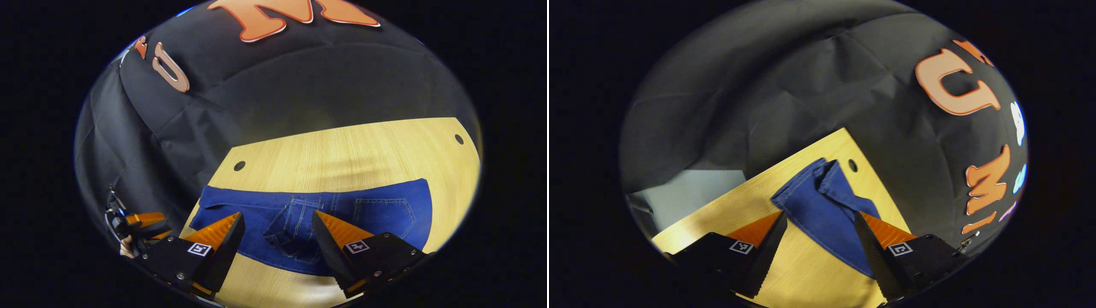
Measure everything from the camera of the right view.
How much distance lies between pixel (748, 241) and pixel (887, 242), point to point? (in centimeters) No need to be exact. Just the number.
10

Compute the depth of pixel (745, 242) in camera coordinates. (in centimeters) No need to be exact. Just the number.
7

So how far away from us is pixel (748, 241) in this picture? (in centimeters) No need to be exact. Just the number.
7

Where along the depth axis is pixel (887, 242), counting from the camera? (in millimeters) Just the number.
74

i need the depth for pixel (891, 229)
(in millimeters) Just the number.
93

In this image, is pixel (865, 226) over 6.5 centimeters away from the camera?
Yes

